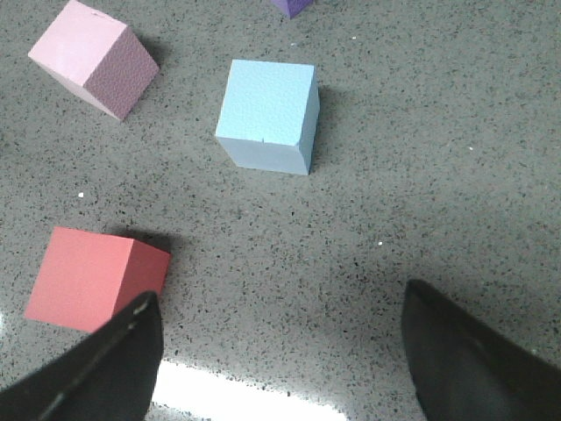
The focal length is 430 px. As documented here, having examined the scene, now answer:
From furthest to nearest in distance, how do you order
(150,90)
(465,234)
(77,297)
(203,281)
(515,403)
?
1. (150,90)
2. (203,281)
3. (465,234)
4. (77,297)
5. (515,403)

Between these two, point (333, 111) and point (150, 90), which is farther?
point (150, 90)

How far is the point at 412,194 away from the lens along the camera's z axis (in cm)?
32.2

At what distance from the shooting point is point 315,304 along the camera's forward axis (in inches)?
12.23

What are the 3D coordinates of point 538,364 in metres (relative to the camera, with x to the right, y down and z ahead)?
(0.044, 0.028, 0.074)

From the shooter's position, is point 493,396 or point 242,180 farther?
point 242,180

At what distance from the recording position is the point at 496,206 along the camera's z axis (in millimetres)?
310

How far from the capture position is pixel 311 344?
30.3 centimetres

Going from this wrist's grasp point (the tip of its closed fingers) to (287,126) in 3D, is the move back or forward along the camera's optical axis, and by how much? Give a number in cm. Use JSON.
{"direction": "forward", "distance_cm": 16.9}

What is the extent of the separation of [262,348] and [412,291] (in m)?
0.222

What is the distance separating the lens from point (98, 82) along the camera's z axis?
1.113 ft

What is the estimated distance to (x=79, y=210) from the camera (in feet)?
1.198

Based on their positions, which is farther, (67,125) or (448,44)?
(67,125)

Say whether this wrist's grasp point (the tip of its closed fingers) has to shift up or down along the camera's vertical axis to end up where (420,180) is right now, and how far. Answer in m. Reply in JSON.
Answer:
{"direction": "up", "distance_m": 0.047}

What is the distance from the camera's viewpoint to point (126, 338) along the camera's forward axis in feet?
0.299

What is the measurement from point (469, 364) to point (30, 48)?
479 mm

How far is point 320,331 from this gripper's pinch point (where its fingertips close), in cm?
20.0

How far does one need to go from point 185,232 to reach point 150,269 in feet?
0.144

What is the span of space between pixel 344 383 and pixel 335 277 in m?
0.071

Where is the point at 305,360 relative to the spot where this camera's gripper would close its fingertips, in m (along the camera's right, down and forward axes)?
(0.016, 0.079, 0.185)

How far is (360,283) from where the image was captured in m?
0.310

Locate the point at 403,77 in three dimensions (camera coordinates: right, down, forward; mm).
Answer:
(102, -99, 351)

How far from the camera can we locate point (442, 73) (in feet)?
1.137

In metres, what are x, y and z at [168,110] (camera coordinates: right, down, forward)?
(-0.095, -0.078, 0.379)

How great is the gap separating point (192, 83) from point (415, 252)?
0.235 m

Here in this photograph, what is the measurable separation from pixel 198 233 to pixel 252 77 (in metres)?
0.127

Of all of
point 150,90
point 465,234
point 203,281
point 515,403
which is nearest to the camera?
point 515,403
